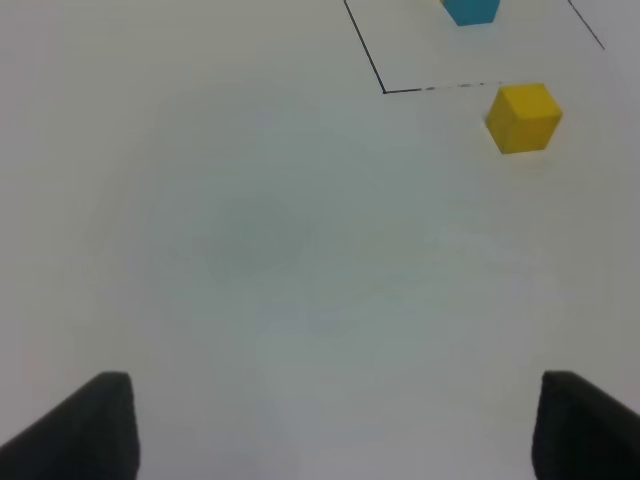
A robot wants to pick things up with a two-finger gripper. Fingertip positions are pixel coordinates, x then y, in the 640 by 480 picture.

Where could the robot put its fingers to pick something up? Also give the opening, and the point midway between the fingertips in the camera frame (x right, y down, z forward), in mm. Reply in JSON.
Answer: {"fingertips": [[492, 98], [554, 156]], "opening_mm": 77, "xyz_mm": [170, -92, 510]}

